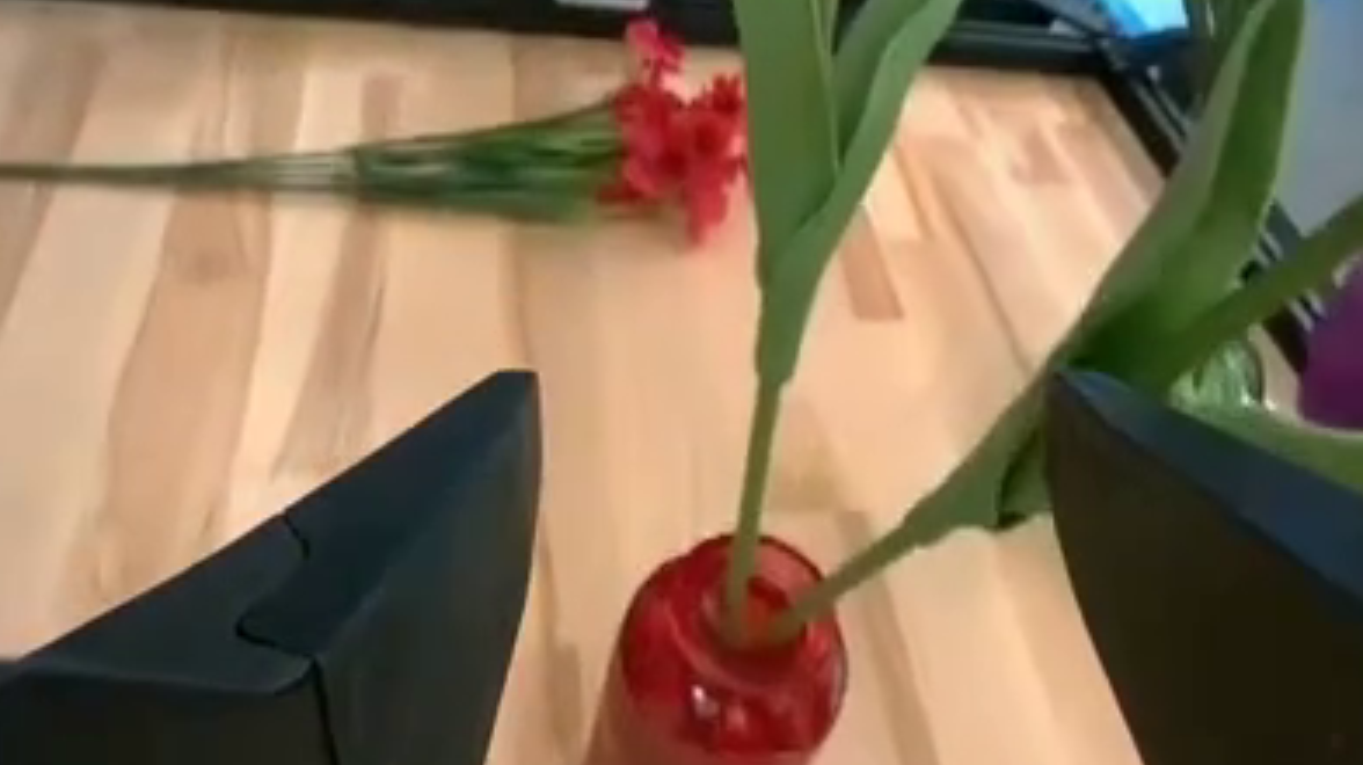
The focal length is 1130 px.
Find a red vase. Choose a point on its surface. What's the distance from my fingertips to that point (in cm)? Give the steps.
Where the fingertips would meet: at (824, 427), depth: about 10.9 cm
Red vase: at (714, 714), depth: about 23.1 cm
Forward = object depth - fingertip depth = 23.1 - 10.9 = 12.2 cm
Right of the fingertips: about -1.1 cm
Down from the fingertips: about 8.0 cm
Straight-line distance = sqrt(forward^2 + right^2 + down^2) = sqrt(12.2^2 + (-1.1)^2 + 8.0^2) = 14.6 cm
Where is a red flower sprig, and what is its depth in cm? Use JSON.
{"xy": [686, 137], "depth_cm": 49.8}
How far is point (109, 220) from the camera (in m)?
0.447
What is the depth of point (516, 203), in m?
0.497
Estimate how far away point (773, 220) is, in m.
0.198
